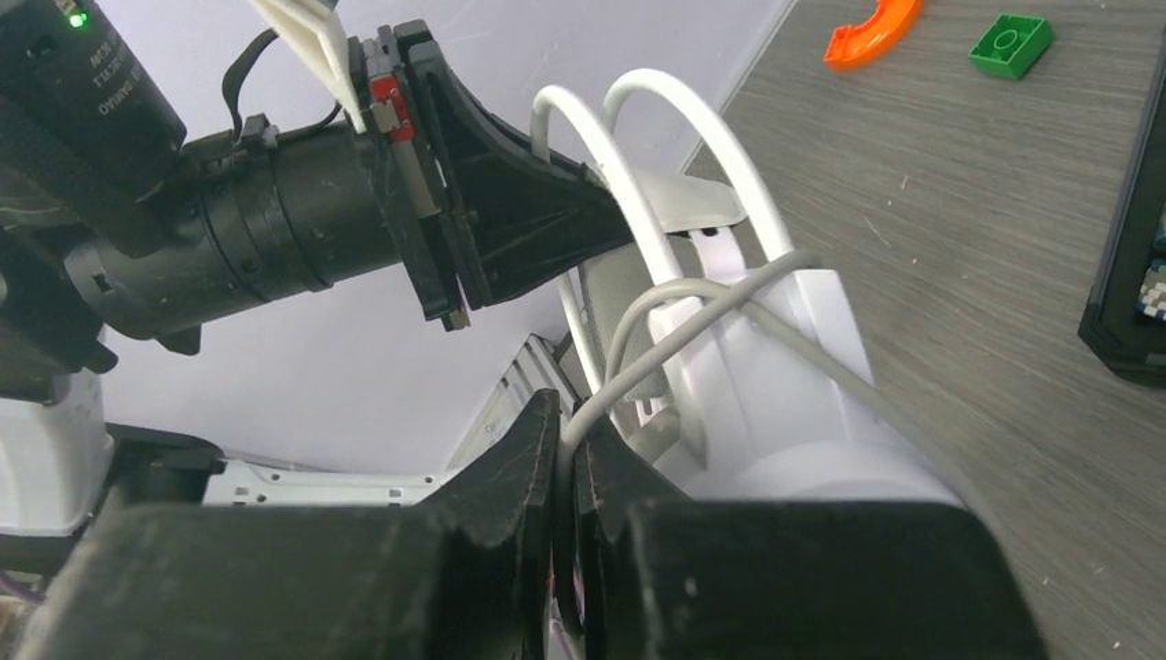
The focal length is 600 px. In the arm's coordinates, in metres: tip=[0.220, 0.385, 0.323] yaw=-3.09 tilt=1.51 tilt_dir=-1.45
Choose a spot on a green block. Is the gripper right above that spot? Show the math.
Green block: pixel (1014, 41)
Spot straight below the gripper: (1003, 584)
Offset right in the picture ≈ 0.134 m
Offset up in the picture ≈ 0.308 m
Picture right, in the arm's axes = (cos(yaw), sin(yaw)) = (cos(-3.09), sin(-3.09)) = (-0.999, -0.052)
Picture up, in the arm's axes = (-sin(yaw), cos(yaw)) = (0.052, -0.999)
Move = offset right × picture right + offset up × picture up = 0.134 × (-0.999, -0.052) + 0.308 × (0.052, -0.999) = (-0.118, -0.315) m
Target = tip + move = (0.220, 0.385) + (-0.118, -0.315) = (0.102, 0.070) m
Distance to move = √((-0.118)² + (-0.315)²) = 0.336 m
Lined up (within 0.02 m)? 0.336 ≥ 0.02, so no
